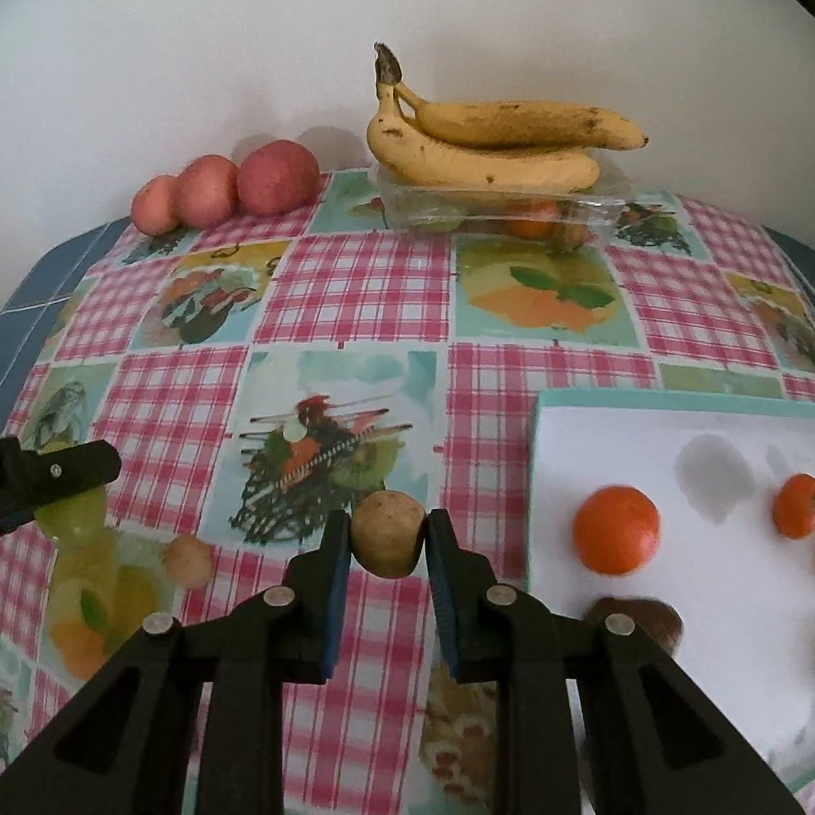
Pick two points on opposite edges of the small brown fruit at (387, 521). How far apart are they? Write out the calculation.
Physical size: about 2.6 cm
Opposite edges: (381, 578), (391, 490)
Size in the image = sqrt((391 - 381)^2 + (578 - 490)^2) = 89 px
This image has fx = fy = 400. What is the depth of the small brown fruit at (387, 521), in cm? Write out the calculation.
Distance = focal length * physical size / size in the image = 400 * 2.6 / 89 = 11.7 cm
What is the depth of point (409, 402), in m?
0.206
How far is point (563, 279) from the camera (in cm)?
23.2
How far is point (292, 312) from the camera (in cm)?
24.8
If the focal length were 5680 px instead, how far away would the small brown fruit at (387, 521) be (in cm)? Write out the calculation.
Distance = focal length * physical size / size in the image = 5680 * 2.6 / 89 = 165.9 cm
